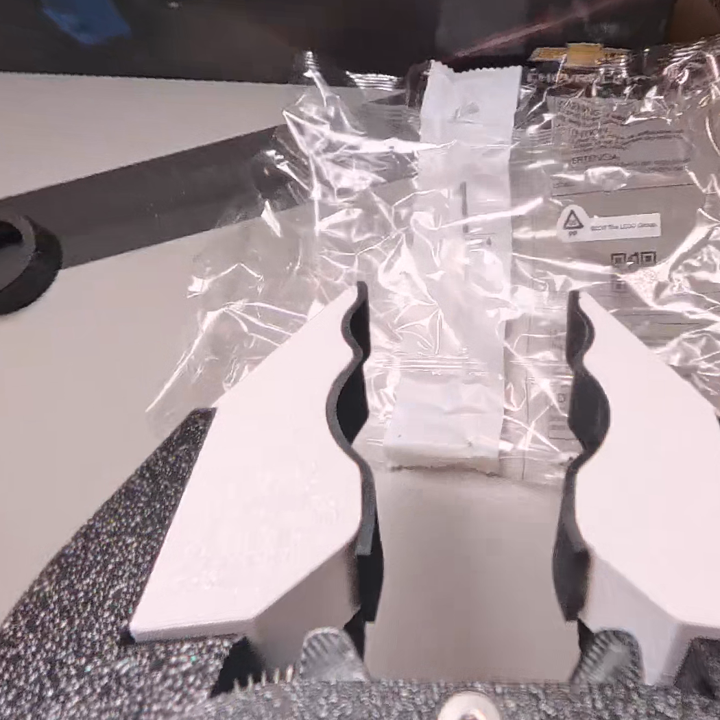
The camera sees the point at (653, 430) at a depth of 8 cm.
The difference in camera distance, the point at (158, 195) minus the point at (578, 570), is 20 cm.
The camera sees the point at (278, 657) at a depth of 7 cm.
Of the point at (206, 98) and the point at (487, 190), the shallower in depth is the point at (487, 190).
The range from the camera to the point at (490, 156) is 21 cm.
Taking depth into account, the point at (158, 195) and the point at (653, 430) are 25 cm apart.
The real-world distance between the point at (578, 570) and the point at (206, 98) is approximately 29 cm.
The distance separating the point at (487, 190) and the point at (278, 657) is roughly 18 cm.
